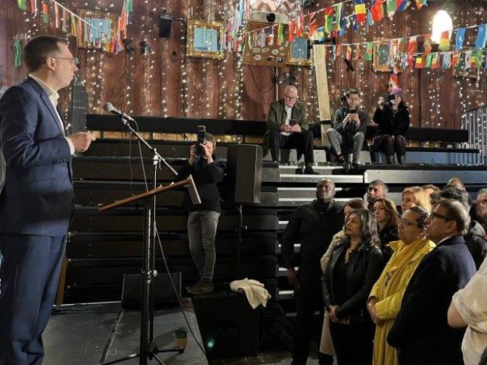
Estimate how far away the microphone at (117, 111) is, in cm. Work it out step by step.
Edges: (103, 105), (134, 120)
Physical span parallel to the image plane ≈ 19.4 cm
Span in the image = √((134 − 103)² + (120 − 105)²) = 34 px
Focal length ≈ 560 px
Distance = focal length × physical span / span in the image = 560 × 19.4 / 34 = 319.5 cm
